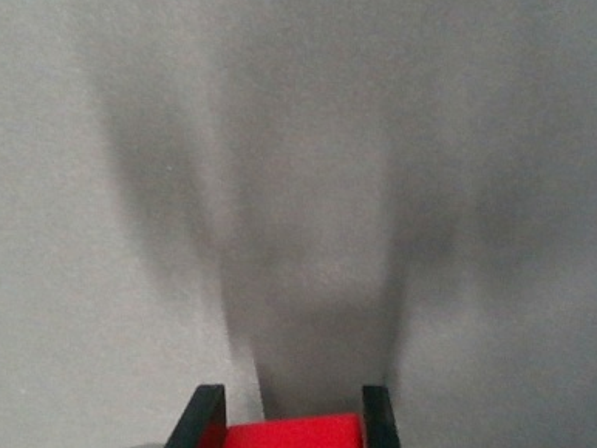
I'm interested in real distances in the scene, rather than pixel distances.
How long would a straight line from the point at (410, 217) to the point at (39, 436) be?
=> 13 cm
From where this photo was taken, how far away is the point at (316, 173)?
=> 16 cm
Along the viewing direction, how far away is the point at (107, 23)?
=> 15 cm
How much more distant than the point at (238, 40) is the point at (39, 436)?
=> 3 cm
